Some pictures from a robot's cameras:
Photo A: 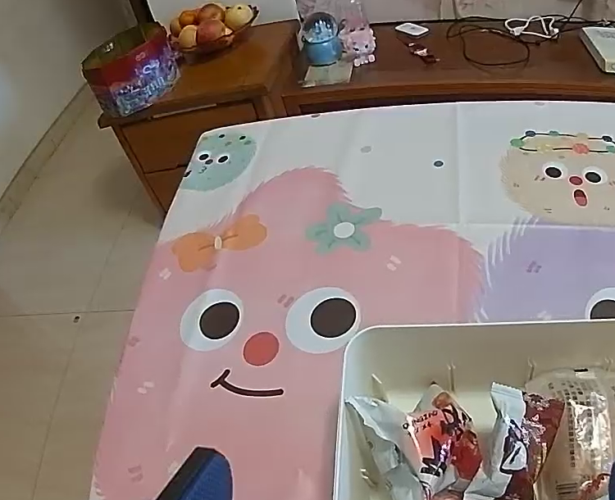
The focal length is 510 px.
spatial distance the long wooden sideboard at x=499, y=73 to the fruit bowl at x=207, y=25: 0.772 m
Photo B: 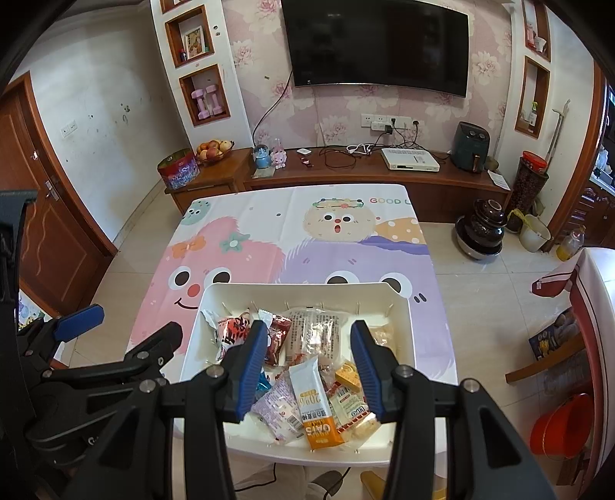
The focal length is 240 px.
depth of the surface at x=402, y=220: 0.522 m
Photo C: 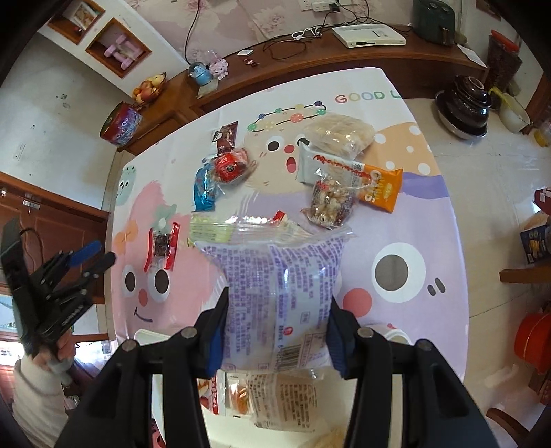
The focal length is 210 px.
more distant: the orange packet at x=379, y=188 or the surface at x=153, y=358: The orange packet at x=379, y=188
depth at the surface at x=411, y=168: 0.214 m
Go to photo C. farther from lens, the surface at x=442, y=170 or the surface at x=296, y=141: The surface at x=442, y=170
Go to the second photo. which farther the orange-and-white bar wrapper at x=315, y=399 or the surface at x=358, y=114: The surface at x=358, y=114
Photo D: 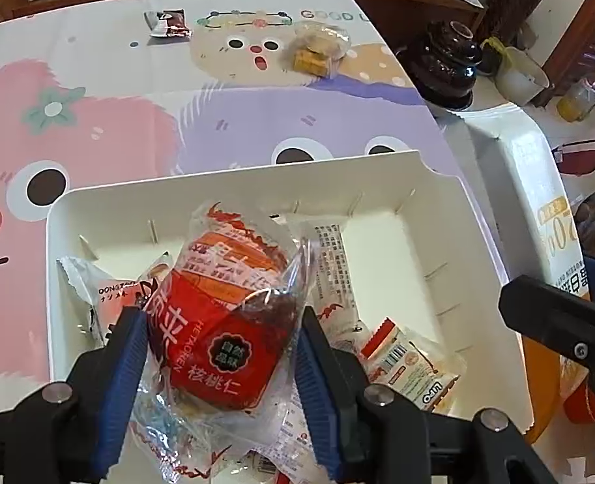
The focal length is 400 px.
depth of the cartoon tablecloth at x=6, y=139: 0.329 m
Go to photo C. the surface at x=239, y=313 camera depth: 0.095 m
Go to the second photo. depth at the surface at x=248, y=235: 0.552 m
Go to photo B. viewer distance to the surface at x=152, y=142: 1.978 m
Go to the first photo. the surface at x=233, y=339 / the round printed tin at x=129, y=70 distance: 0.944 m
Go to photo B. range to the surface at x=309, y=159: 1.372 m
